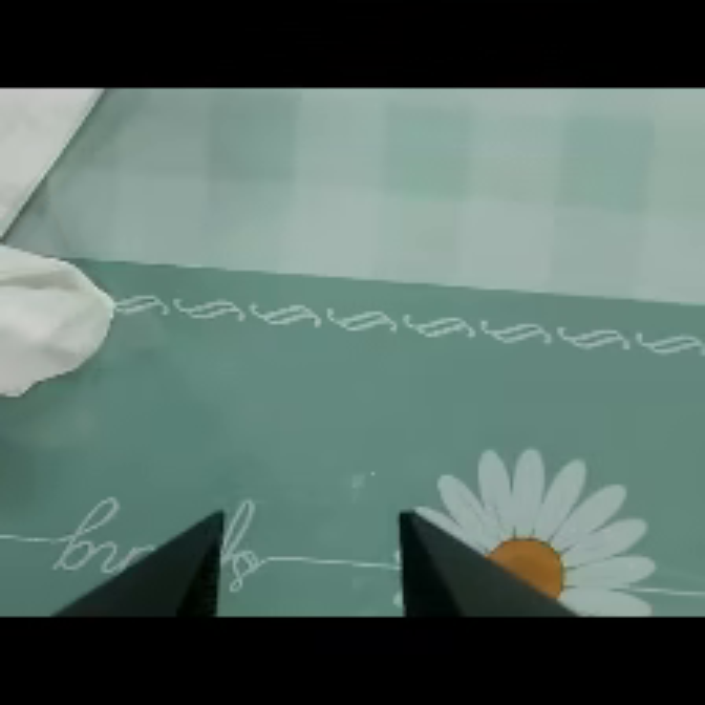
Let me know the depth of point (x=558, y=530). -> 0.338 metres
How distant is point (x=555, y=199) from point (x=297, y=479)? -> 0.176 metres
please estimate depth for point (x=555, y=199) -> 0.330 metres
